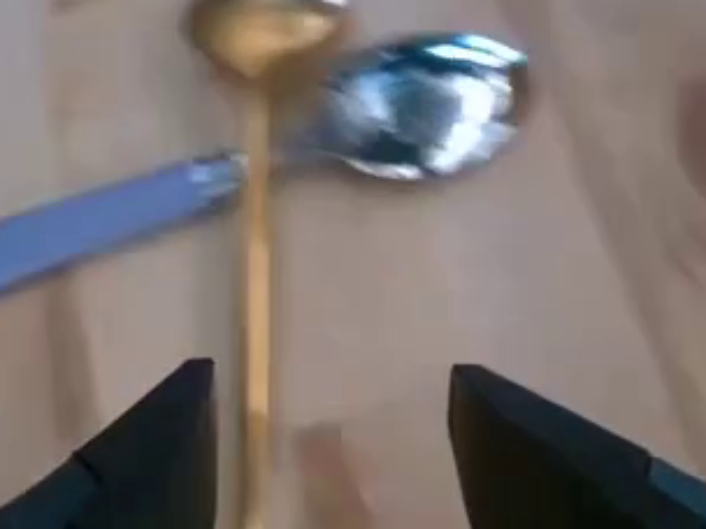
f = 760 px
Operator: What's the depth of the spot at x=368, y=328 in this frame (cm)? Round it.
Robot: Roughly 18 cm.
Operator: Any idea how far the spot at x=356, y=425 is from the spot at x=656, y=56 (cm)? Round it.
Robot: Roughly 11 cm.
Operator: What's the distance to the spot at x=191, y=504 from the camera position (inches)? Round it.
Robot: Roughly 3 in.
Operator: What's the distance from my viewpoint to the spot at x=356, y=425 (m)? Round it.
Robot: Roughly 0.17 m.
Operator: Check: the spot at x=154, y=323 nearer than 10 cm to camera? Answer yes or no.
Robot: No.
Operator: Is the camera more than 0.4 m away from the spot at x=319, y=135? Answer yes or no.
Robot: No.
